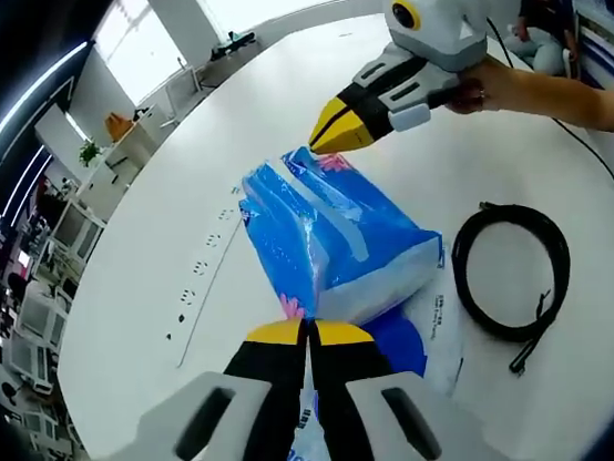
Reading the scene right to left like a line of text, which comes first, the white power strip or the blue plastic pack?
The blue plastic pack.

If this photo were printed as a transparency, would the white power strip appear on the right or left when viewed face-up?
Left.

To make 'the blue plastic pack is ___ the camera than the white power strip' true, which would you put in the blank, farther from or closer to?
Closer to.

